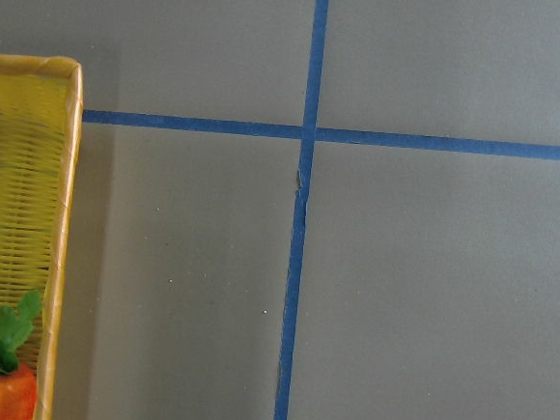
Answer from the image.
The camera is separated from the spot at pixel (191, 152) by 0.352 metres.
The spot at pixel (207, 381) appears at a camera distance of 0.347 metres.
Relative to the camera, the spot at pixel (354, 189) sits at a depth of 0.344 metres.
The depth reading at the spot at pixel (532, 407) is 0.331 metres.
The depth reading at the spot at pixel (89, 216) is 0.355 metres.
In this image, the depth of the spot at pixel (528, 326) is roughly 0.333 metres.
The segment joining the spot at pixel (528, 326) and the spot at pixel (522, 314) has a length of 0.010 metres.
